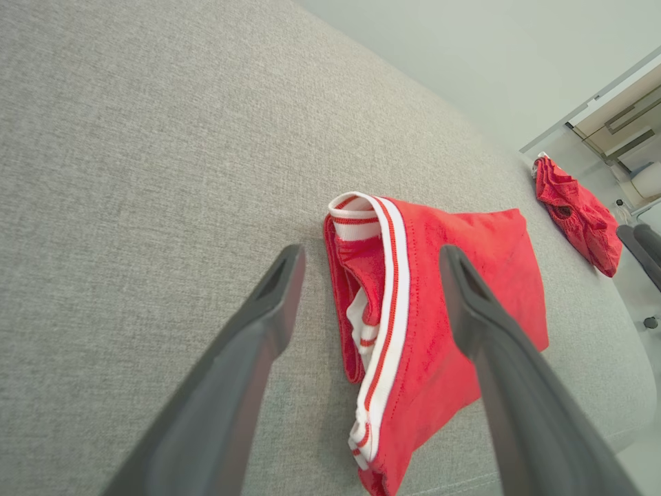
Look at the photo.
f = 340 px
Query: Tell me how far into the scene point (x=183, y=470) sits, measured from the camera. Roughly is fine.
Result: approx. 5 centimetres
Query: Who's farther from the camera here, point (x=173, y=378) or point (x=555, y=175)?
Result: point (x=555, y=175)
Query: From where the camera stands, is point (x=176, y=193) or point (x=660, y=185) closer?
Result: point (x=176, y=193)
Query: I'd like the distance from the camera to point (x=217, y=428). Roughly is fine.
Result: approx. 6 centimetres
Query: What's the distance to point (x=67, y=324) from the camera position? Roughly is fine.
Result: approx. 13 centimetres
Query: Please give distance of point (x=173, y=378) from point (x=217, y=428). Roughly is fine.
Result: approx. 10 centimetres
